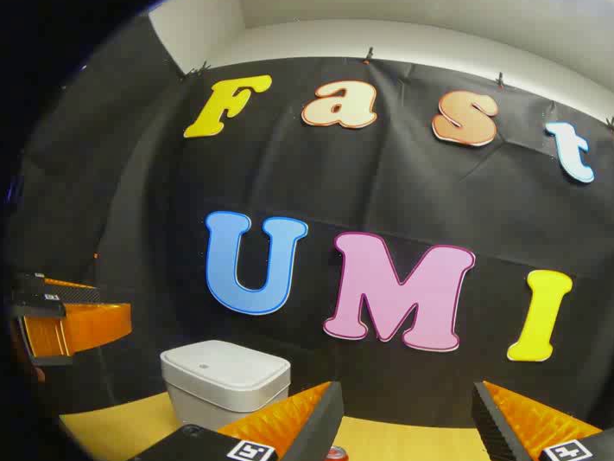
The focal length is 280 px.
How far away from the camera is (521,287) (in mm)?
562

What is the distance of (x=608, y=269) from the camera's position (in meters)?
0.473

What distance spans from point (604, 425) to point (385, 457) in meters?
0.823

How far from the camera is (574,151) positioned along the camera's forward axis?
1.891 feet

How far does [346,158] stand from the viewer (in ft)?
2.546

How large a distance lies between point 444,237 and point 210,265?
0.673m

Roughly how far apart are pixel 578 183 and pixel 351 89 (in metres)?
0.851

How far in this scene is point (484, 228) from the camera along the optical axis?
2.039 feet

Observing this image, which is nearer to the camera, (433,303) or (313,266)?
(433,303)

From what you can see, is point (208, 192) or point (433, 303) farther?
point (208, 192)

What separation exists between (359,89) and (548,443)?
103.5 centimetres

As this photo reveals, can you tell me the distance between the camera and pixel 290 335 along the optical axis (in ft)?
2.421

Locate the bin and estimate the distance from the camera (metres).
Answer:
(224, 381), 0.370 metres

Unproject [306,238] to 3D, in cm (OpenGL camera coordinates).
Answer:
(-0.3, -2.3, -75.2)

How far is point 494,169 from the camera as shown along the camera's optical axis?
650 mm

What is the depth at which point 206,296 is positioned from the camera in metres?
0.799

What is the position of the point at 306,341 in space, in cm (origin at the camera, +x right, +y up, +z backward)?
(-1.8, -34.5, -72.4)
